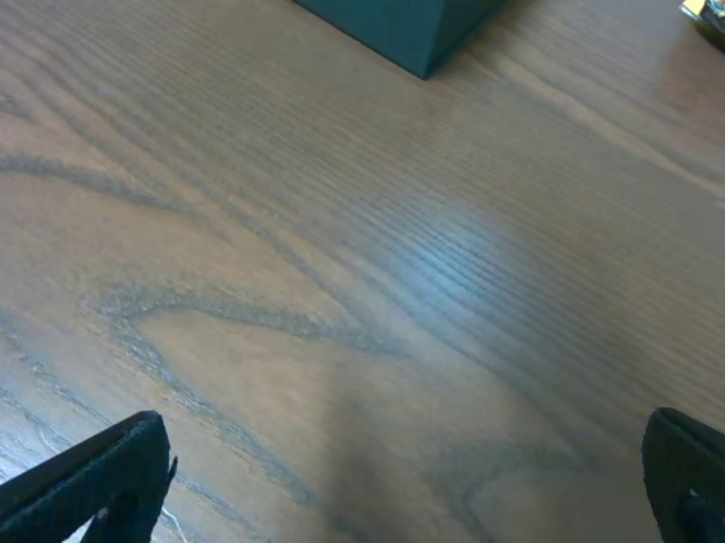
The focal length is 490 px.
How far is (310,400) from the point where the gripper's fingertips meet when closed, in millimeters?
92

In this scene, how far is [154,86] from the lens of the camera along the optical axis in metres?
0.240

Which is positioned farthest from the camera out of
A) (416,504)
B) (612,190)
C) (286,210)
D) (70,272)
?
(612,190)

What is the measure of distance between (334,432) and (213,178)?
121 millimetres

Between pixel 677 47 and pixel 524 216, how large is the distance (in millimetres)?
216

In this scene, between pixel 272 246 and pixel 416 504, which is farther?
pixel 272 246

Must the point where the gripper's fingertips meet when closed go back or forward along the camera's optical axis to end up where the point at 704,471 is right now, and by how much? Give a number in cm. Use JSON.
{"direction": "back", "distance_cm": 2.3}

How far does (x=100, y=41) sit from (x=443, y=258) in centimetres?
20.0

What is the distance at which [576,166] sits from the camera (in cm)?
25.9

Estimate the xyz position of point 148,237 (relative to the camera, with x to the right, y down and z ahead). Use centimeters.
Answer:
(-8.6, -1.4, 20.4)

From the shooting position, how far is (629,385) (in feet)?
0.666

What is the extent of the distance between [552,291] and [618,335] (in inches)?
1.39

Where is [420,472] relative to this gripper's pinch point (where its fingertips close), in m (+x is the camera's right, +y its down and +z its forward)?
(0.014, 0.038, 0.081)

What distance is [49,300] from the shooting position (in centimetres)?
18.7

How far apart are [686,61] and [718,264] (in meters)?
0.170

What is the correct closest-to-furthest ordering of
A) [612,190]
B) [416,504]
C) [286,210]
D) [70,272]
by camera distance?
[416,504] < [70,272] < [286,210] < [612,190]

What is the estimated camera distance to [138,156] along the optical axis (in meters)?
0.221

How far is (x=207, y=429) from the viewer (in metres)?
0.174

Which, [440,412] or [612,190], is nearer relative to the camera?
[440,412]

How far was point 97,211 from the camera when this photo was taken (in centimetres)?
20.6

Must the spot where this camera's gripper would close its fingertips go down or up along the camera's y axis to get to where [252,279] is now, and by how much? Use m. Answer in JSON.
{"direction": "up", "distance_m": 0.031}

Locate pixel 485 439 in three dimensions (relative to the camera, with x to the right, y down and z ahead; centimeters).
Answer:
(4.7, 6.4, 18.4)

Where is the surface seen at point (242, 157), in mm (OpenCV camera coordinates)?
(-55, -52, 229)

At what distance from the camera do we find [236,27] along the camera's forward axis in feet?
0.879

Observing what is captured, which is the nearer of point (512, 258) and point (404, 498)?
point (404, 498)

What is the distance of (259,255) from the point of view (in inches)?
8.16

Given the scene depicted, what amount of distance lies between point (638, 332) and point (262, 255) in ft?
0.563
